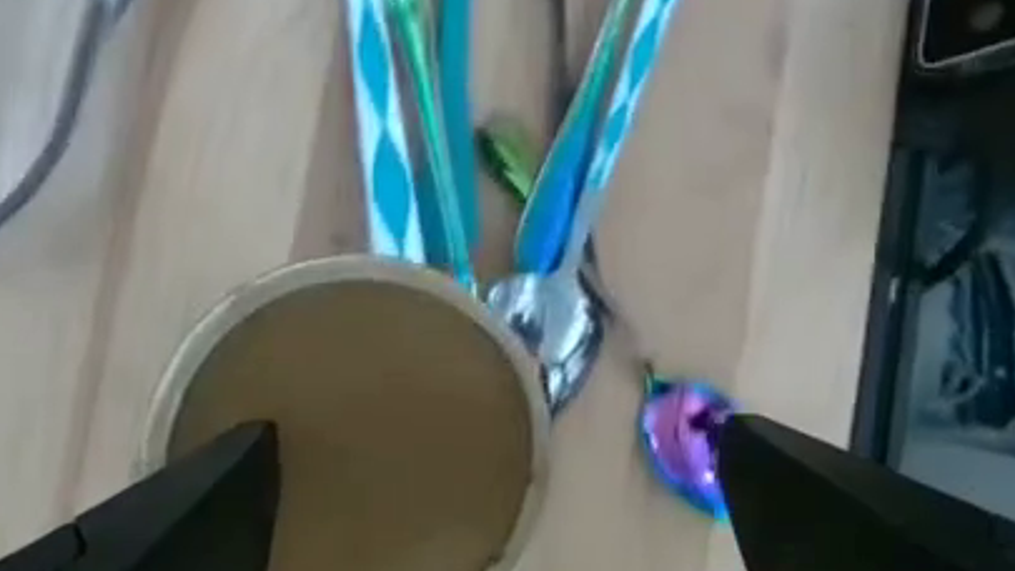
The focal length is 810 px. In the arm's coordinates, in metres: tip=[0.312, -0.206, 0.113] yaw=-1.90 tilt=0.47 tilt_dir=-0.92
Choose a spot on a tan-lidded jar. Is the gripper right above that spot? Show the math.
Tan-lidded jar: at (357, 457)
Spot straight below the gripper: (465, 431)
Offset right in the picture ≈ -0.017 m
Offset up in the picture ≈ -0.004 m
Picture right, in the arm's axes = (cos(yaw), sin(yaw)) = (cos(-1.90), sin(-1.90)) = (-0.323, -0.946)
Picture up, in the arm's axes = (-sin(yaw), cos(yaw)) = (0.946, -0.323)
Move = offset right × picture right + offset up × picture up = -0.017 × (-0.323, -0.946) + (-0.004) × (0.946, -0.323) = (0.002, 0.017) m
Goal = tip + move = (0.312, -0.206) + (0.002, 0.017) = (0.314, -0.189) m
Length of the move = √(0.002² + 0.017²) = 0.017 m
Lined up (within 0.02 m)? 0.017 < 0.02, so yes
